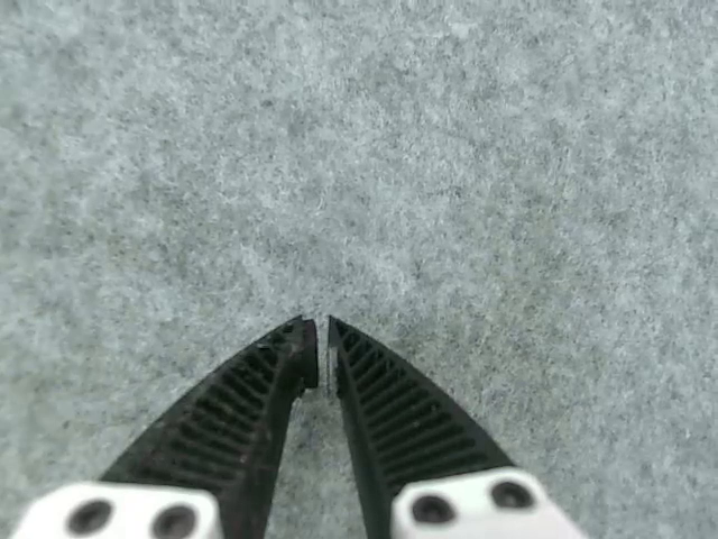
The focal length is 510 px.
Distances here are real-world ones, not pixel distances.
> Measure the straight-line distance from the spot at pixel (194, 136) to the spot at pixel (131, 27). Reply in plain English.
3.4 centimetres or so.
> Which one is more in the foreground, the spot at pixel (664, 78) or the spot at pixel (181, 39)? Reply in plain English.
I'd say the spot at pixel (181, 39).
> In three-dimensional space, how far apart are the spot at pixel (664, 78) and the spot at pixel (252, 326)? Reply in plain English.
Looks like 16.5 centimetres.
